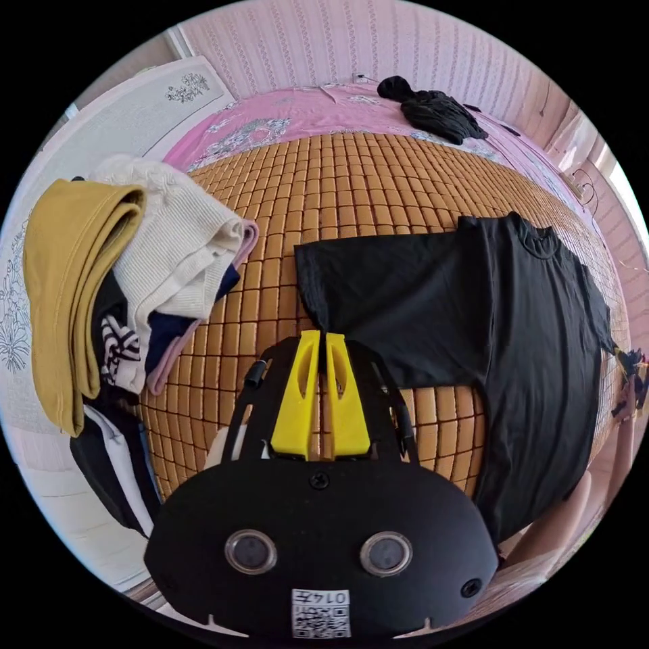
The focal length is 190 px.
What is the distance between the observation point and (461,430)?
16.3 centimetres

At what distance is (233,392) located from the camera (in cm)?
19.9

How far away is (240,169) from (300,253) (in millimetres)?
314

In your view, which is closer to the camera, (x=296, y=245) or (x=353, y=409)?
(x=353, y=409)

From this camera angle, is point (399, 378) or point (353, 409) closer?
point (353, 409)

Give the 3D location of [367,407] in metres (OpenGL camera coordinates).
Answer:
(0.017, -0.032, -0.075)

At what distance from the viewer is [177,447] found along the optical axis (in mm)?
189

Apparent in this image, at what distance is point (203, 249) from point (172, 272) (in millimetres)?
35

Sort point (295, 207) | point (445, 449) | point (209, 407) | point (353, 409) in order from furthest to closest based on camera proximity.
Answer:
point (295, 207), point (209, 407), point (445, 449), point (353, 409)

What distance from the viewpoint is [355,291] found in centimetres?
20.4

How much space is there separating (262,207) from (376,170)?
209 mm

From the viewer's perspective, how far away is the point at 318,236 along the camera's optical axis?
0.759ft

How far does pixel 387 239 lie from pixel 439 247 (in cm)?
7.0

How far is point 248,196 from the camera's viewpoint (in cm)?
26.8

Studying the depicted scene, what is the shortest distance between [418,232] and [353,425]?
0.255 metres

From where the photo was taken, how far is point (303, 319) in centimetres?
20.9

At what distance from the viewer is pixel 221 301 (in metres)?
0.226

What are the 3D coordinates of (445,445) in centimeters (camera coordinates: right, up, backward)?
(13.0, -12.5, -16.2)

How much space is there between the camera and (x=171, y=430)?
195 millimetres

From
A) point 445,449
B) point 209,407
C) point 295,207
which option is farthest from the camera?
point 295,207

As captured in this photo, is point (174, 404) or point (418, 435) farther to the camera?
point (174, 404)

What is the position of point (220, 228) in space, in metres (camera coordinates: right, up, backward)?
(-0.096, 0.093, -0.141)

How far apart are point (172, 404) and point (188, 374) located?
5.7 centimetres
